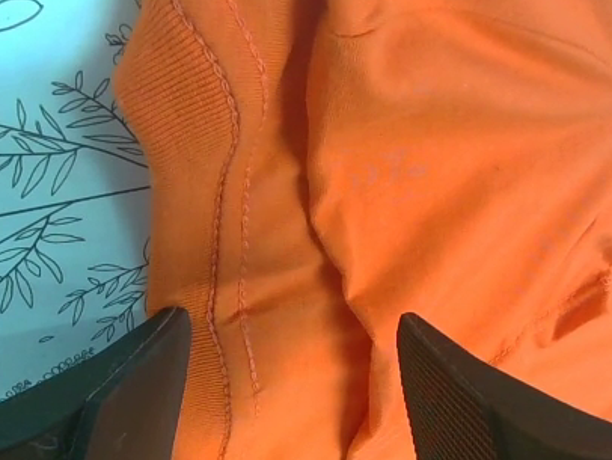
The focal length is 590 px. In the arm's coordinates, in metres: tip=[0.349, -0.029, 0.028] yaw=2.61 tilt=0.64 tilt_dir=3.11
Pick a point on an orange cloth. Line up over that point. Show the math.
Orange cloth: pixel (487, 109)
Going straight down, the gripper lands at: (260, 295)
Offset right in the image ≈ 0.068 m
Offset up in the image ≈ 0.041 m
Image right, in the arm's axes = (cos(yaw), sin(yaw)) = (cos(2.61), sin(2.61)) = (-0.862, 0.507)
Image up, in the arm's axes = (-sin(yaw), cos(yaw)) = (-0.507, -0.862)
Move = offset right * image right + offset up * image up = 0.068 * (-0.862, 0.507) + 0.041 * (-0.507, -0.862) = (-0.079, -0.001) m
New position = tip + move = (0.349, -0.029) + (-0.079, -0.001) = (0.270, -0.030) m
Distance to move = sqrt((-0.079)^2 + (-0.001)^2) = 0.079 m
Lined up already (within 0.02 m)? 0.079 >= 0.02, so no
